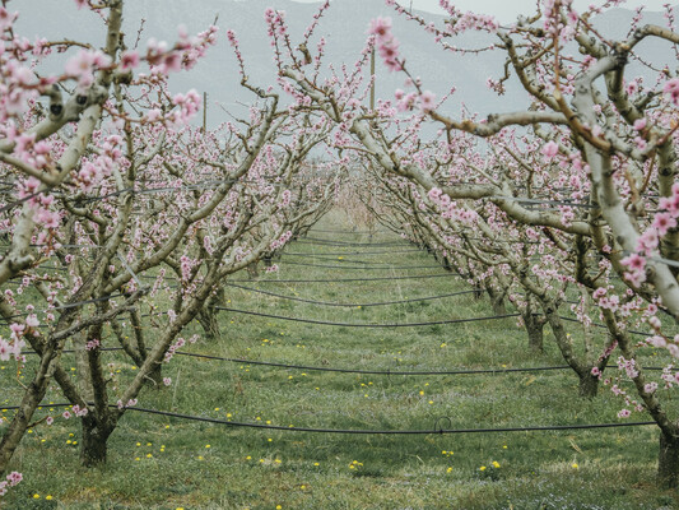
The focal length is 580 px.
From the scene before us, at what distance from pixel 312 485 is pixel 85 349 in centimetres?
270

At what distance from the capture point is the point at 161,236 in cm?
1125

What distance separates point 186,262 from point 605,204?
20.7ft

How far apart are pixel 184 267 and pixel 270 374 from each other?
9.76ft

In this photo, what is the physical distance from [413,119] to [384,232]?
26805mm

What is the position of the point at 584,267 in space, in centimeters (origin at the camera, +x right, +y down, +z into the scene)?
(180, 9, 425)

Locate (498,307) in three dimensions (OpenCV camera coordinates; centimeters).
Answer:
(365, 121, 1327)

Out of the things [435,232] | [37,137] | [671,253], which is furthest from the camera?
[435,232]

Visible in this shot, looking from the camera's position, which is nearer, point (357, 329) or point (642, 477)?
point (642, 477)

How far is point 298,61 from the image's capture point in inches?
225

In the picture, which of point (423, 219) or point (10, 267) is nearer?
point (10, 267)

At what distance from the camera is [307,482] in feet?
20.2

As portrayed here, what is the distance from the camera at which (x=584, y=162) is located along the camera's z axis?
10.4 feet

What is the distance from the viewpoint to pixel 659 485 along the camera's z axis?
220 inches

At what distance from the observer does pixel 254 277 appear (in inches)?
683

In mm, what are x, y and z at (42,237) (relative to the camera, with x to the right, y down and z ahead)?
(-1769, -102, 3437)

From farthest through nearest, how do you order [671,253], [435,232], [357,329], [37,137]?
1. [357,329]
2. [435,232]
3. [671,253]
4. [37,137]

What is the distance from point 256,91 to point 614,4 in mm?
3603

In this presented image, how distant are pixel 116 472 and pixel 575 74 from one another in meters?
6.02

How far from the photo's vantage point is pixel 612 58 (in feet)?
9.52

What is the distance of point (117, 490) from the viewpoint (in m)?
5.63

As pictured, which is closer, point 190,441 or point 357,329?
point 190,441

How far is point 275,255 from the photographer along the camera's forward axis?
18400 mm
